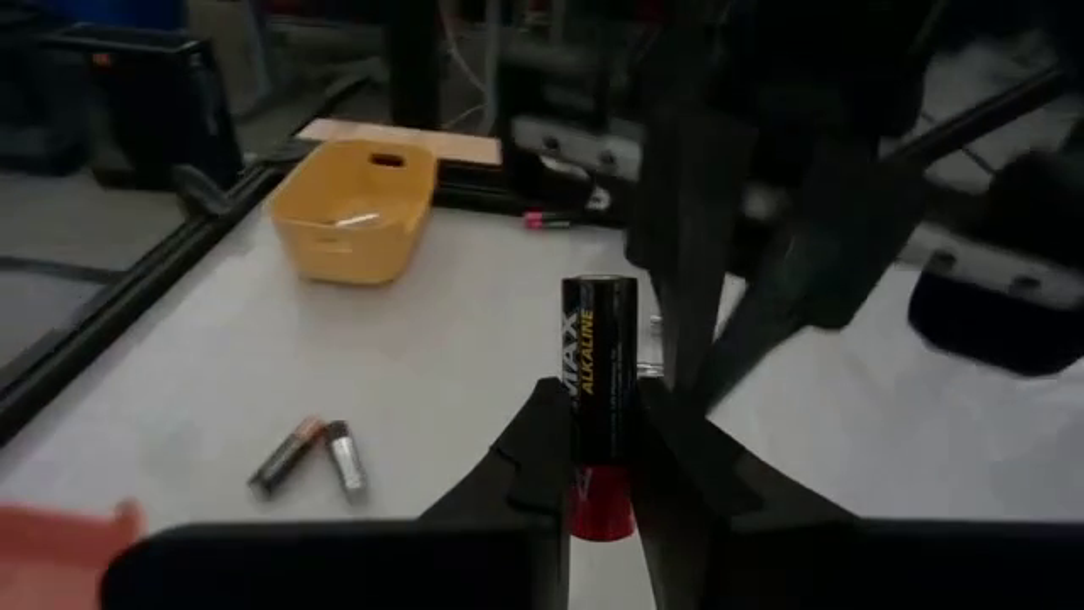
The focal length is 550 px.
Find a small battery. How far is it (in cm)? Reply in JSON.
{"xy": [280, 465], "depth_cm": 29.4}
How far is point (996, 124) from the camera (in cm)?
44.0
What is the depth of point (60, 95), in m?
2.01
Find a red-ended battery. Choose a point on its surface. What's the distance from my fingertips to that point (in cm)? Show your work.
Where the fingertips would meet: at (596, 406), depth ~ 11.0 cm
Red-ended battery: at (597, 295), depth ~ 9.7 cm
Forward = object depth - fingertip depth = 9.7 - 11.0 = -1.3 cm
Right of the fingertips ~ -0.1 cm
Down from the fingertips ~ -2.2 cm
Total distance = sqrt(forward**2 + right**2 + down**2) = sqrt((-1.3)**2 + (-0.1)**2 + (-2.2)**2) = 2.6 cm
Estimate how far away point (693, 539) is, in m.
0.07
